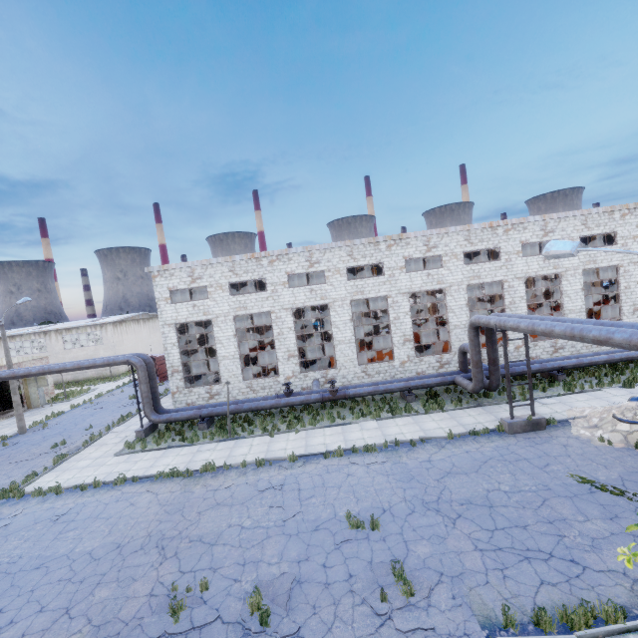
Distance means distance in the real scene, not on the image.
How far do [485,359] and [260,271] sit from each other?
61.3 feet

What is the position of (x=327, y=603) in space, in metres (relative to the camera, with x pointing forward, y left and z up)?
(7.74, -0.21, -6.91)

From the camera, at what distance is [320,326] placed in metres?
64.1

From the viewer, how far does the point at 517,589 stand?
24.5ft

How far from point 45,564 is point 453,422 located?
56.9 ft

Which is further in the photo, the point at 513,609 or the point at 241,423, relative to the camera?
the point at 241,423

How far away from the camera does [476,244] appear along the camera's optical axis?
79.7 feet

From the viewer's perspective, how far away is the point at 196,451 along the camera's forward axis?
17.3 metres

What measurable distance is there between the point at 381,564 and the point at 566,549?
4845 mm

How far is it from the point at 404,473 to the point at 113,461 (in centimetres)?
1558

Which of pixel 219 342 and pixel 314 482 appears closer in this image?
pixel 314 482

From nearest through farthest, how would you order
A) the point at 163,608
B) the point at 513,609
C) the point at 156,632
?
the point at 513,609, the point at 156,632, the point at 163,608

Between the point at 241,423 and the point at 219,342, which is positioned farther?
the point at 219,342

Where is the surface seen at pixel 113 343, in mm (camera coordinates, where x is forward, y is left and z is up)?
(45500, 29362, -3484)

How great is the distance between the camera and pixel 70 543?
11.2 meters

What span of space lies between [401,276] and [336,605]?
66.9 ft

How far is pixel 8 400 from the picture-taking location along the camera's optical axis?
3434 centimetres

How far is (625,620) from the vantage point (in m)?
6.40

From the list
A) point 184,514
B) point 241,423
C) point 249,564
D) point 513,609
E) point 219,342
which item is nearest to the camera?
point 513,609

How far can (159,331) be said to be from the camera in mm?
58969

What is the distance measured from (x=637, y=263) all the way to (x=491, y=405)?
60.2 ft

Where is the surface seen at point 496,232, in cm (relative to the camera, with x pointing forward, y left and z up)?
(2425, -1353, 656)

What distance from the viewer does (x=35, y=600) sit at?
8961 mm
